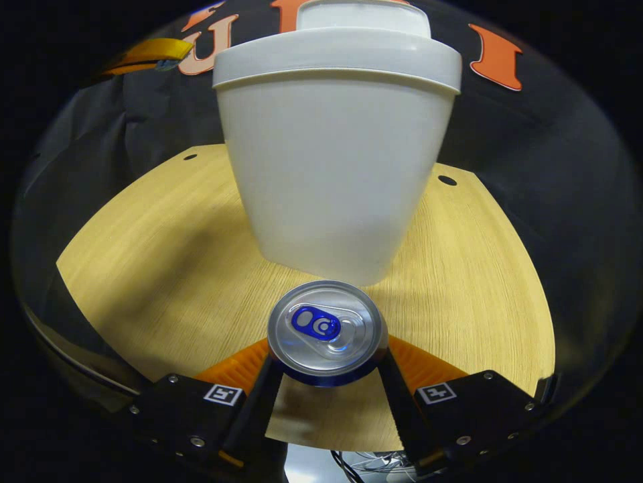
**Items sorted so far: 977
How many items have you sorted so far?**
I have sorted 977 items so far.

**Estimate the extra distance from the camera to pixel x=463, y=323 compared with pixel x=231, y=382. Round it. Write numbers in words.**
Eleven centimetres.

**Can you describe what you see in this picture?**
A gripper with black and orange fingers holds a drink can over a light wooden surface, with a white plastic bin behind it and orange letters on a dark backdrop.

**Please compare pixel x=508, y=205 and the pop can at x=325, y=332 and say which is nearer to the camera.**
The pop can at x=325, y=332.

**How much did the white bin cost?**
Can't tell from the photo.

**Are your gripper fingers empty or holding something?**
Holding something.

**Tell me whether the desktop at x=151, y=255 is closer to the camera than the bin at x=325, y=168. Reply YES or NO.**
NO.

